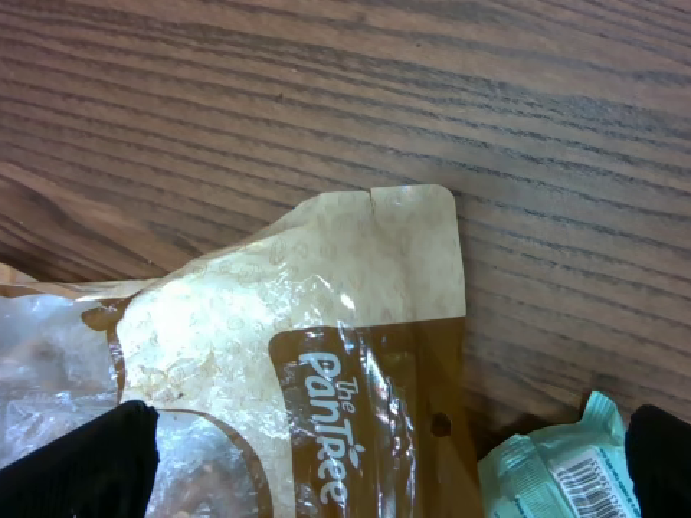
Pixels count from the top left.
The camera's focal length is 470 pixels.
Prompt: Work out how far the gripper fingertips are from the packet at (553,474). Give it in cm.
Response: 8.6

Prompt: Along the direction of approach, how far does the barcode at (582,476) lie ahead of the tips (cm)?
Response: 3.7

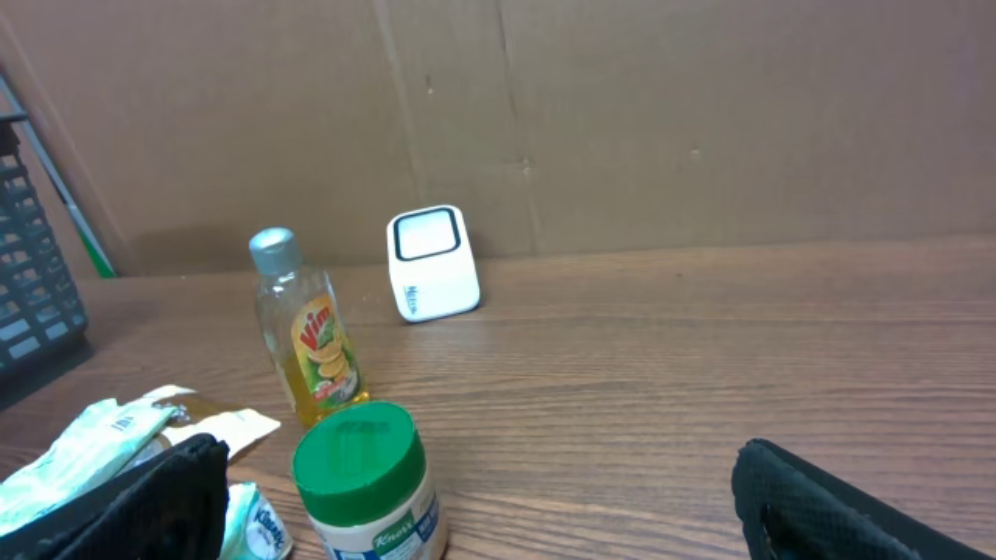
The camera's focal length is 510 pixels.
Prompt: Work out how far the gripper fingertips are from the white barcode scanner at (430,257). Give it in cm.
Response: 44.9

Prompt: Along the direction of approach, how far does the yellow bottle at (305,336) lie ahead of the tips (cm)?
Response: 24.5

